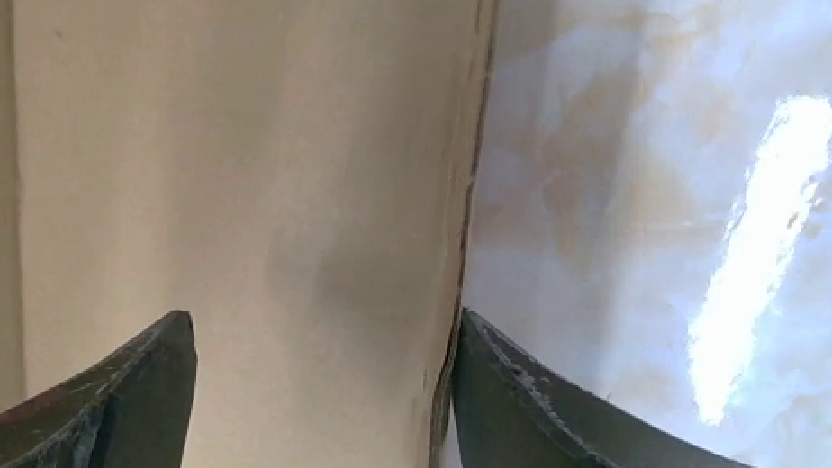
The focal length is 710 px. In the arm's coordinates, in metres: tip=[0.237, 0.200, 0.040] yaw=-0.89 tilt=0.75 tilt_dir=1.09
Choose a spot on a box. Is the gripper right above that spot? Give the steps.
Box: at (117, 67)
Where the gripper would land: (363, 291)
Offset right in the image ≈ -0.069 m
Offset up in the image ≈ 0.055 m
Image right, in the arm's axes = (cos(yaw), sin(yaw)) = (cos(-0.89), sin(-0.89)) = (0.629, -0.777)
Image up, in the arm's axes = (-sin(yaw), cos(yaw)) = (0.777, 0.629)
Move = offset right * image right + offset up * image up = -0.069 * (0.629, -0.777) + 0.055 * (0.777, 0.629) = (-0.001, 0.088) m
New position = tip + move = (0.237, 0.200) + (-0.001, 0.088) = (0.236, 0.288) m
Distance to move = sqrt((-0.001)^2 + 0.088^2) = 0.088 m
Lined up (within 0.02 m)? 0.088 >= 0.02, so no
